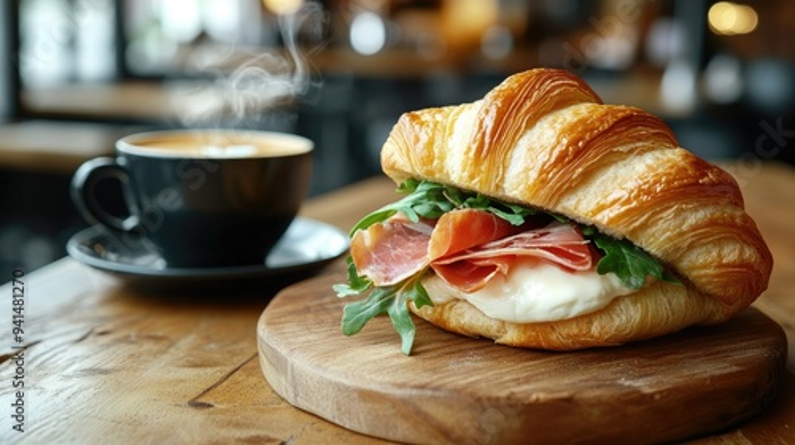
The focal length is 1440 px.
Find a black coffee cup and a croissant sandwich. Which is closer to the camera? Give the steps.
Black coffee cup: pixel (199, 194), depth: about 70.0 cm
Croissant sandwich: pixel (550, 224), depth: about 58.8 cm
Depths: 58.8 < 70.0
Closer: croissant sandwich
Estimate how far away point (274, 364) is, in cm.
56.6
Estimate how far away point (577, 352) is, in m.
0.562
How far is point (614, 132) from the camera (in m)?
0.567
